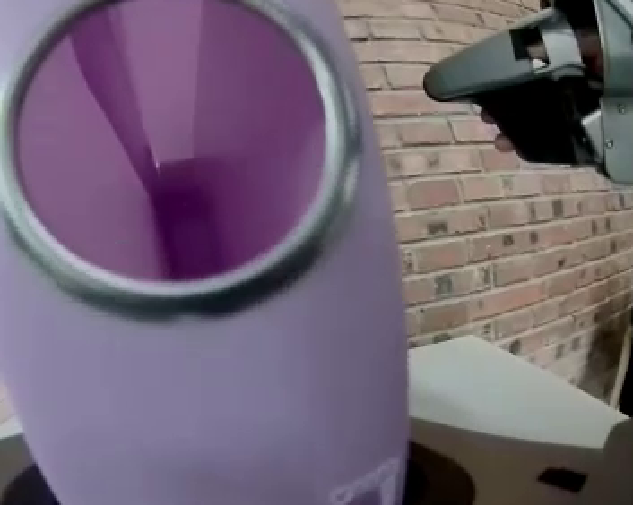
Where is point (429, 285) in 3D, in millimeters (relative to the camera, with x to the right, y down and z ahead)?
(219, 61, 520)

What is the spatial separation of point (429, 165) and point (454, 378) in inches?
15.19

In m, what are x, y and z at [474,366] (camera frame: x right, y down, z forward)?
(0.293, 0.198, 0.452)

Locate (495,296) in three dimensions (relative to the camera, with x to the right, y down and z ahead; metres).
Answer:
(0.387, 0.087, 0.548)

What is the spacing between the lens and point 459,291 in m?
0.531

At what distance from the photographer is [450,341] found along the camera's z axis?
0.530m

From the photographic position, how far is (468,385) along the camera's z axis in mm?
409

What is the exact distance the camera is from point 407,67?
1.642ft

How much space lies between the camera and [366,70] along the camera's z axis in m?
0.487

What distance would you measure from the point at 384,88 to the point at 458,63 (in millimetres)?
390

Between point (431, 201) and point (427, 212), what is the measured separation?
22 millimetres

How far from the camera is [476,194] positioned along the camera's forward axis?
0.531 metres

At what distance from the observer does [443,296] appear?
52.6 cm

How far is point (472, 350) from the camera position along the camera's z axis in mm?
496

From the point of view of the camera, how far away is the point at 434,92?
18.2 centimetres
